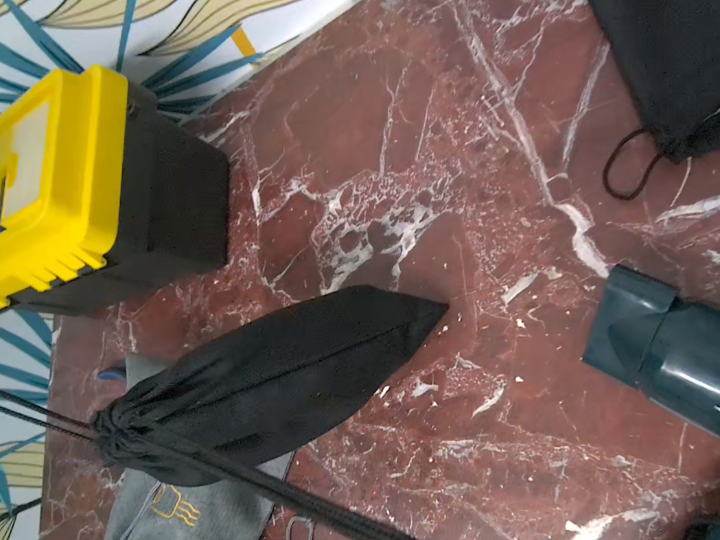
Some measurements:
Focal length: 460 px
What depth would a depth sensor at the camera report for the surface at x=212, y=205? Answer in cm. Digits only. 57.4
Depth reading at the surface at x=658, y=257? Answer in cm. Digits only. 29.5
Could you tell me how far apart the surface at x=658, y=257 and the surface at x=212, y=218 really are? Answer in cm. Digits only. 46.4
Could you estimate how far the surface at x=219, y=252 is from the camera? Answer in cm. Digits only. 57.1
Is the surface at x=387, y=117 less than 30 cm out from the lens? no
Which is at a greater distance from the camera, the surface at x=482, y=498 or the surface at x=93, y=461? surface at x=93, y=461
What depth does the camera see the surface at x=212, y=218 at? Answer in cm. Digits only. 57.1
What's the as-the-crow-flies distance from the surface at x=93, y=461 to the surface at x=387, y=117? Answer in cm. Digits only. 57.5
